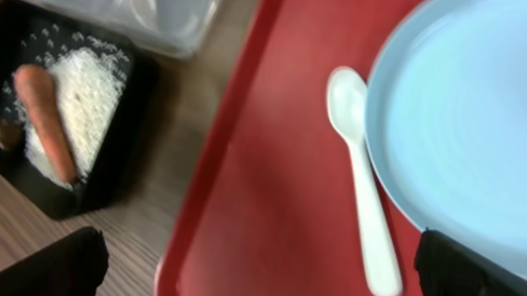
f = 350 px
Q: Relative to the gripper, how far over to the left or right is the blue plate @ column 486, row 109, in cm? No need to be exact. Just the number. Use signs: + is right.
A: 15
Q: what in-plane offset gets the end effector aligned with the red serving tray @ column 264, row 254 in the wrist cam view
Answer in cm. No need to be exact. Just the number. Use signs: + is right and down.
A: 0, 14
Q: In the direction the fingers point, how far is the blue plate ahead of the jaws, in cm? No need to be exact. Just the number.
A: 14
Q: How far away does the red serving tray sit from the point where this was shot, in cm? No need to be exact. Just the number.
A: 27
